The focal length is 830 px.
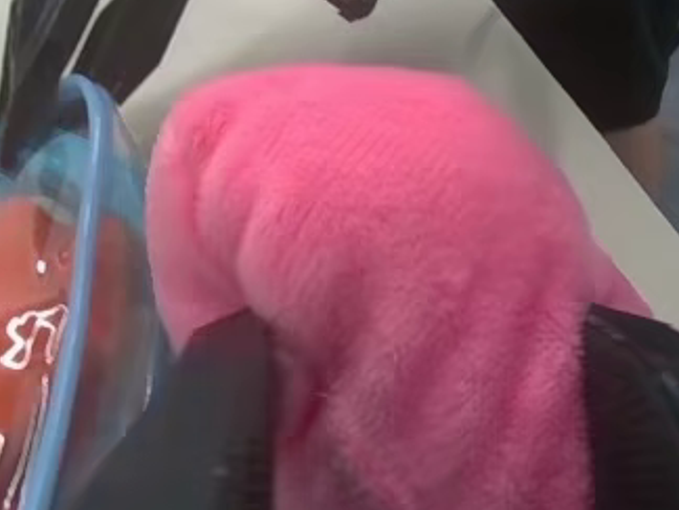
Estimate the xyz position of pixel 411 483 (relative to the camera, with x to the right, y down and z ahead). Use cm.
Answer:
(0.7, 2.4, 8.5)

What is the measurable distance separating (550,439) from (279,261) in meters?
0.034

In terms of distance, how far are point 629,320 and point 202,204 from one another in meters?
0.050

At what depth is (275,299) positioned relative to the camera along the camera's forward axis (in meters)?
0.088

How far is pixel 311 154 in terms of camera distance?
93 mm

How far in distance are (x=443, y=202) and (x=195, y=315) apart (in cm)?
3.6

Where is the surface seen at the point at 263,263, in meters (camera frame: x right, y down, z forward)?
(-0.008, 0.001, 0.089)

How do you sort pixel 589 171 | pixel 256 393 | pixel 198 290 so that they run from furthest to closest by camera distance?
pixel 589 171 → pixel 198 290 → pixel 256 393

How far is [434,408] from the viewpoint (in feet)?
0.281

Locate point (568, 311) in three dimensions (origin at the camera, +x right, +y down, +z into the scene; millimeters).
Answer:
(25, 6, 91)

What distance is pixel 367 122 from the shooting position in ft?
0.316

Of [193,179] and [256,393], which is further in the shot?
[193,179]

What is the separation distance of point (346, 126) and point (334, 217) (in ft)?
0.045

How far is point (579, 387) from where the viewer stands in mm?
88

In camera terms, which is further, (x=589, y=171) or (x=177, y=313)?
(x=589, y=171)

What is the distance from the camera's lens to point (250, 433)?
0.070m

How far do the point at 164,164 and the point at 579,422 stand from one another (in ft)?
0.196

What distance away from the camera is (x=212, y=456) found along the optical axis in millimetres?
68

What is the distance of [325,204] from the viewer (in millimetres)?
88

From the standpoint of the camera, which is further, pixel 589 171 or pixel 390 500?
pixel 589 171

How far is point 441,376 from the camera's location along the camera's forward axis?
8.6 centimetres

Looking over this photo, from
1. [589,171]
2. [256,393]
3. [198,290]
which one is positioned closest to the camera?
[256,393]
